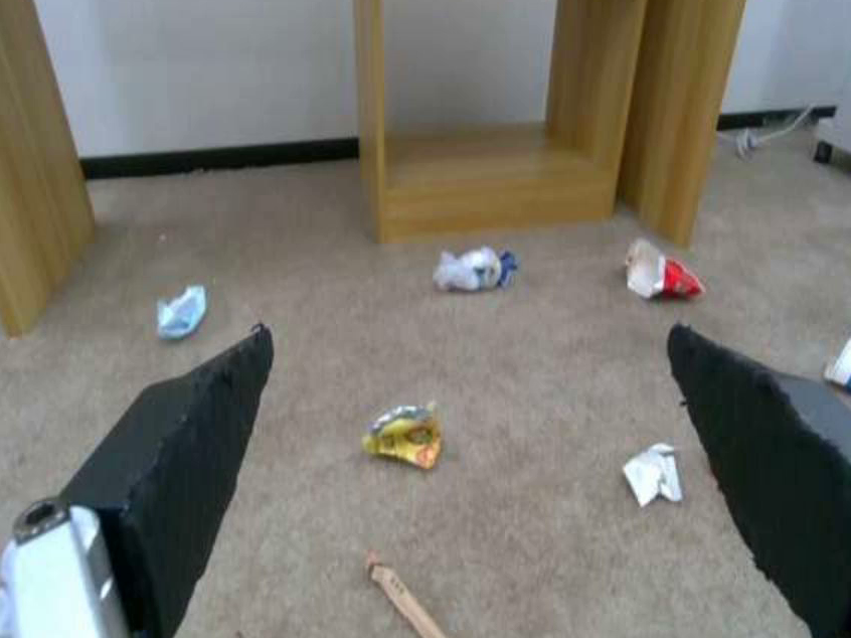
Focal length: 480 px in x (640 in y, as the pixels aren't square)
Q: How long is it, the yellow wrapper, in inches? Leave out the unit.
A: 4.1
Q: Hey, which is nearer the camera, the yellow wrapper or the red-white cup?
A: yellow wrapper
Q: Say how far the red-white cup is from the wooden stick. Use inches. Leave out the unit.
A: 26.4
